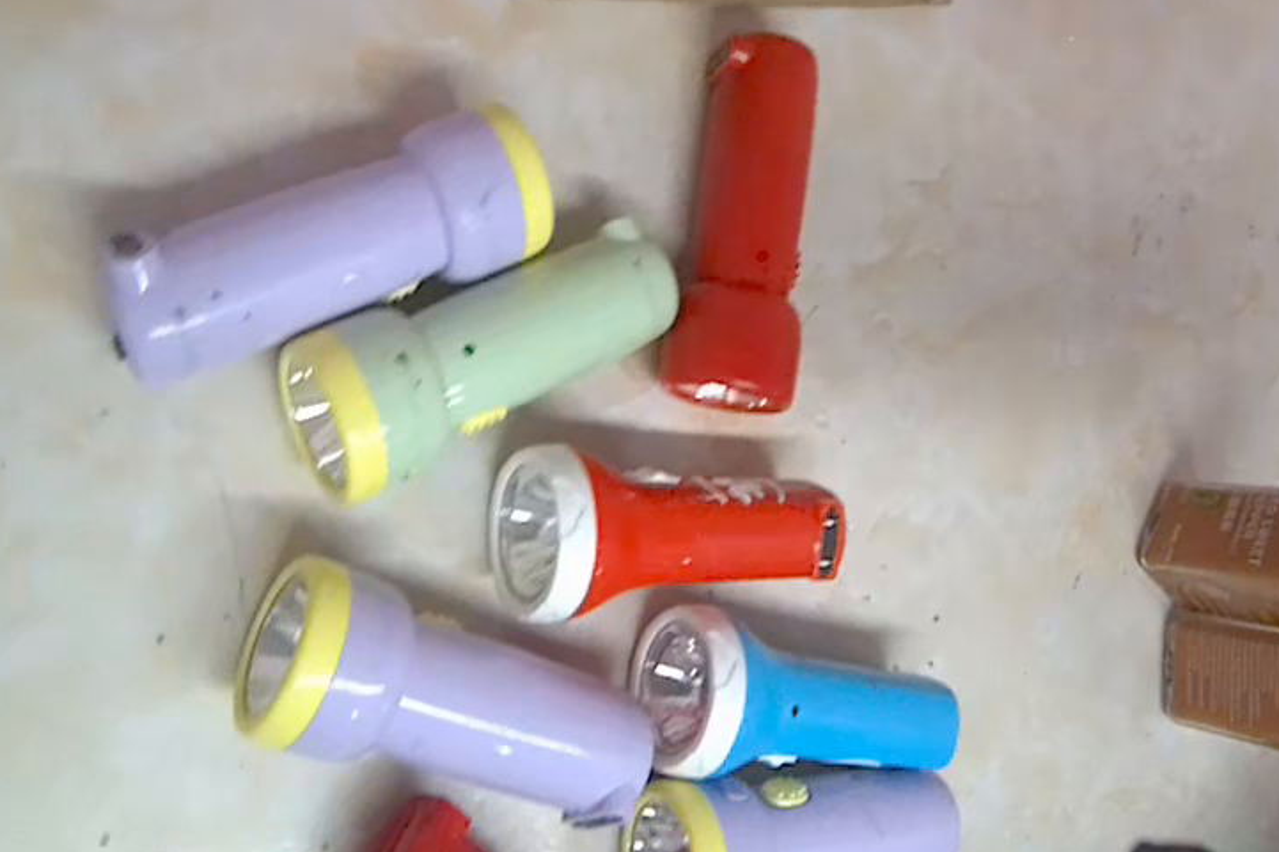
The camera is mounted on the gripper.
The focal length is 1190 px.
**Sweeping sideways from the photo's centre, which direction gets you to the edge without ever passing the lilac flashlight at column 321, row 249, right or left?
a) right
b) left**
a

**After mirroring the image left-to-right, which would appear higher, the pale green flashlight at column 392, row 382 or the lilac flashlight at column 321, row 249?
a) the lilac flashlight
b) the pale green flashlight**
a

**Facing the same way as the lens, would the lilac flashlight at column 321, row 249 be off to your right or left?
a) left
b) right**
a

